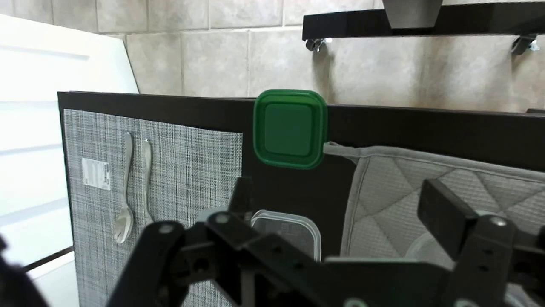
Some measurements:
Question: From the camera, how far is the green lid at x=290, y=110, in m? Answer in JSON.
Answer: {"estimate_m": 0.353}

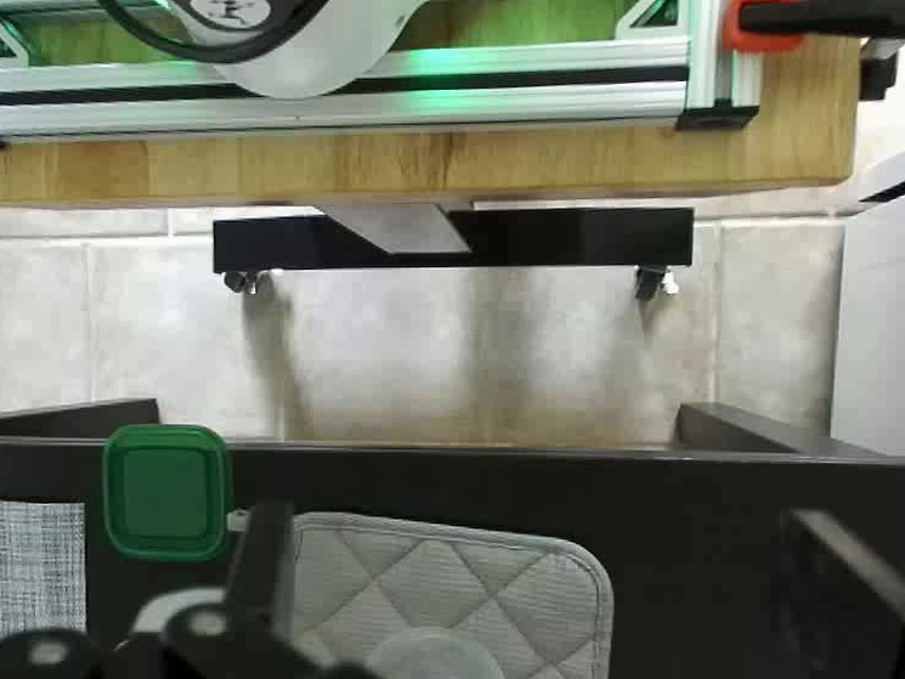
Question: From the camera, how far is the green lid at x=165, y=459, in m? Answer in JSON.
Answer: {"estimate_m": 0.583}

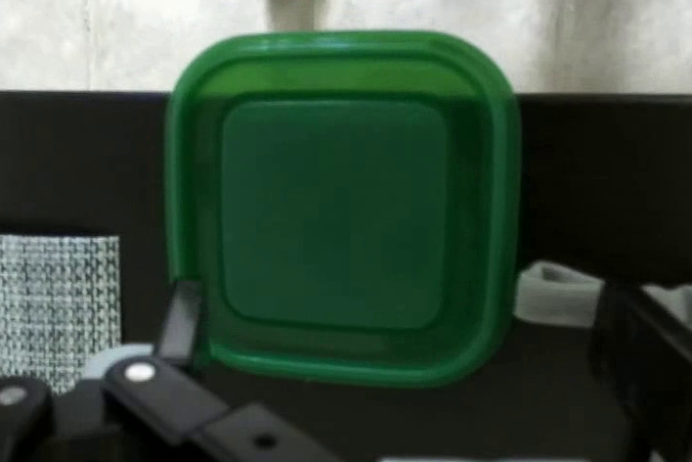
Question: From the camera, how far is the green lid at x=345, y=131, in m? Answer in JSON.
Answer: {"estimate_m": 0.177}

